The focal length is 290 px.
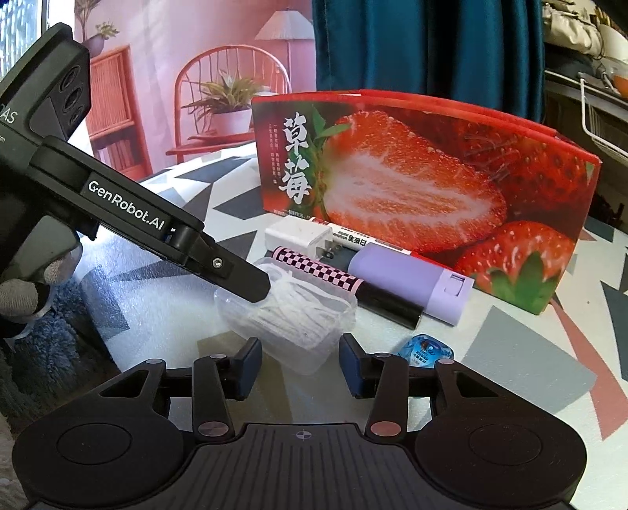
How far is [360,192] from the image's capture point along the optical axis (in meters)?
0.228

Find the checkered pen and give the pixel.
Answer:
[345,284]

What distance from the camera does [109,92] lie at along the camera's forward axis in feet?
2.216

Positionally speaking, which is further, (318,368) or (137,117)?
(137,117)

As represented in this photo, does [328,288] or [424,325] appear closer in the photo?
[328,288]

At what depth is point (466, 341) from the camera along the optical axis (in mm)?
164

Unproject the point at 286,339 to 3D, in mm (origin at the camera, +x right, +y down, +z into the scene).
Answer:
(-7, 32, 139)

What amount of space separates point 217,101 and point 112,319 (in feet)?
2.964

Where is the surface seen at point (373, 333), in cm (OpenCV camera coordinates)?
(4.5, 3.7, 17.7)

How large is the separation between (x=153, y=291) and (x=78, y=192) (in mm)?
151

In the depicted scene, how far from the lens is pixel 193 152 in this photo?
3.015ft

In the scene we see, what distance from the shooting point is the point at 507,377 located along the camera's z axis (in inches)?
5.38

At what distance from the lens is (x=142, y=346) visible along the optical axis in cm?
17.4

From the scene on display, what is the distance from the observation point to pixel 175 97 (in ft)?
2.568

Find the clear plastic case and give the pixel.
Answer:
[288,314]

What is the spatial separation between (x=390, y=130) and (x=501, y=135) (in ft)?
0.261

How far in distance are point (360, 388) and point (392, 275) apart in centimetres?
11.2

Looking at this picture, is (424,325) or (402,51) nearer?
(424,325)

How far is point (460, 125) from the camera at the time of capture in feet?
0.488
